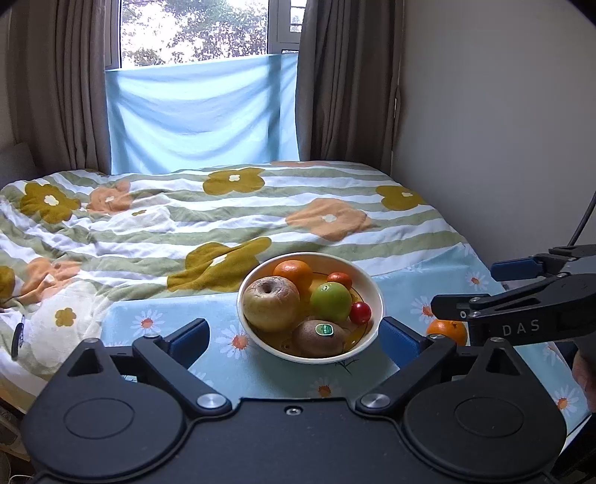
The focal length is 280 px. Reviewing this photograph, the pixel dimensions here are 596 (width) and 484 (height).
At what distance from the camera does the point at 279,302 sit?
32.3 centimetres

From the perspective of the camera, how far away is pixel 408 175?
4.514 ft

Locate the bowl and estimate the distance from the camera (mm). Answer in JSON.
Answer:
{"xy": [374, 294], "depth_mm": 389}

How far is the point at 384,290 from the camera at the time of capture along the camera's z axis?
17.14 inches

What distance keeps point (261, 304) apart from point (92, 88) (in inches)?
60.51

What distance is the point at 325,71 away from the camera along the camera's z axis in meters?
1.22

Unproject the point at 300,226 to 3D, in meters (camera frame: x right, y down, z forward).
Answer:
(0.023, -0.106, 0.905)

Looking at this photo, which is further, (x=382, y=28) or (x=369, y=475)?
(x=382, y=28)

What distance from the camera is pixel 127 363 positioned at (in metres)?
0.09

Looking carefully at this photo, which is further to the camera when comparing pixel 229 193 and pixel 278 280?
pixel 229 193

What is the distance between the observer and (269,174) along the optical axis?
3.896 feet

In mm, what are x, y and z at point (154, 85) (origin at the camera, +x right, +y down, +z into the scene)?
(-770, -954, 1172)

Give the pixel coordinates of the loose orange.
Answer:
[445, 329]

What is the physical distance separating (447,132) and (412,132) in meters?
0.26

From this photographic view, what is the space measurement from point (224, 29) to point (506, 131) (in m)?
1.45

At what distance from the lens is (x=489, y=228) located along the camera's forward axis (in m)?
0.90

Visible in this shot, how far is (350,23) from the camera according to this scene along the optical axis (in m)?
1.03

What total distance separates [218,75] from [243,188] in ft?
2.50

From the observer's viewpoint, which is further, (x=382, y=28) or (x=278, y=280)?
(x=382, y=28)

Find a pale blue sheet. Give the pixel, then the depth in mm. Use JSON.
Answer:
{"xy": [200, 115], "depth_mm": 1354}

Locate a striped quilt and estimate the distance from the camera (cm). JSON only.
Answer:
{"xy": [186, 223], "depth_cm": 92.1}
